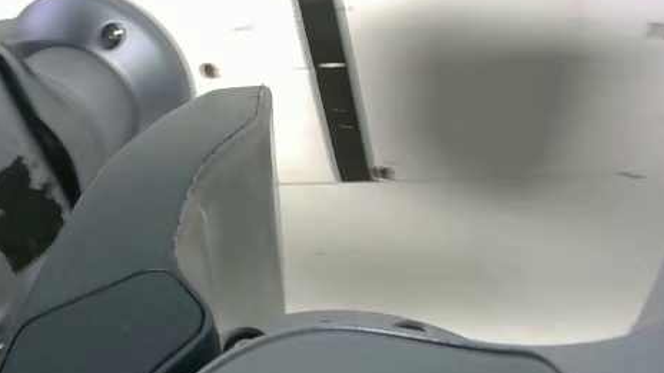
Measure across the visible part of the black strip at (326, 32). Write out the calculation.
Physical span ~ 1.8 cm
Opposite edges: (307, 37), (346, 28)
Apparent span = sqrt((346 - 307)**2 + (37 - 28)**2) = 40 px
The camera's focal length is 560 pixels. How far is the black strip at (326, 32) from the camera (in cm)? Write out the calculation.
Depth = focal length * physical span / apparent span = 560 * 1.8 / 40 = 25.2 cm
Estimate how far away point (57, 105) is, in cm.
23.4
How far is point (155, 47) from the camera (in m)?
0.274
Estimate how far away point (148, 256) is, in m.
0.076
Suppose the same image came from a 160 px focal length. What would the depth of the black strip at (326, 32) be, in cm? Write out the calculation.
Depth = focal length * physical span / apparent span = 160 * 1.8 / 40 = 7.2 cm
